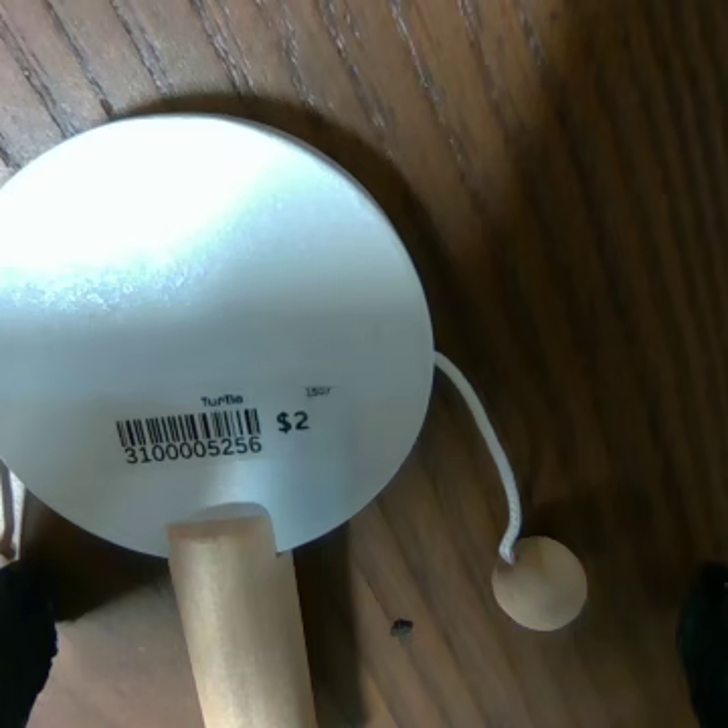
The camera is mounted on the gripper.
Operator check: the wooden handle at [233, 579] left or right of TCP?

left

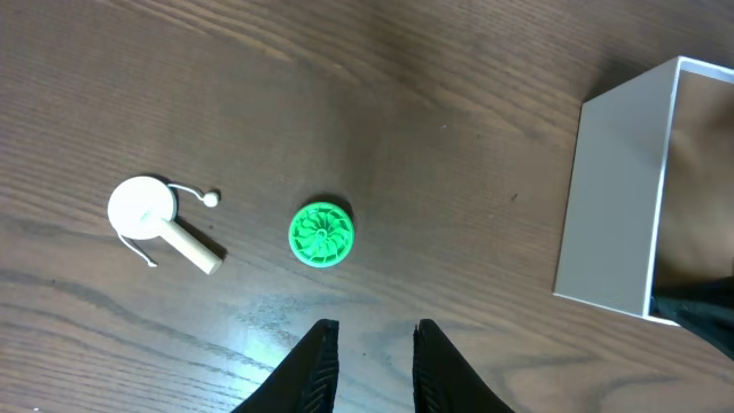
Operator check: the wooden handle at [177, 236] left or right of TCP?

left

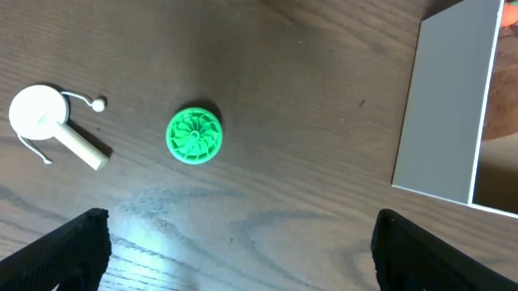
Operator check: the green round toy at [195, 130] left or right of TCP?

left

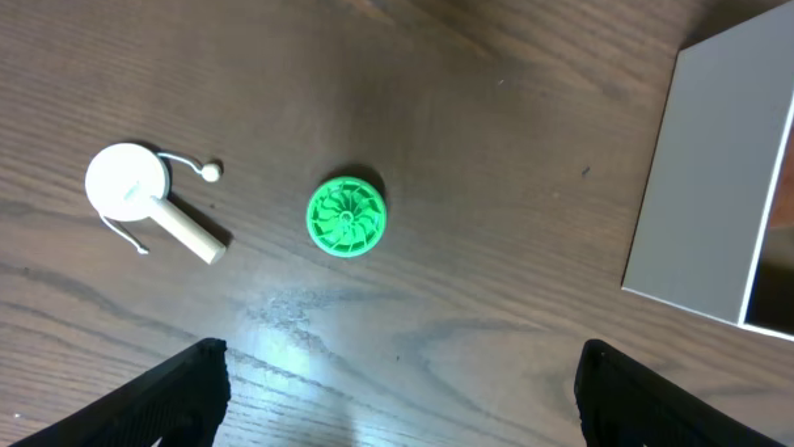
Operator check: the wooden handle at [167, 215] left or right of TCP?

left

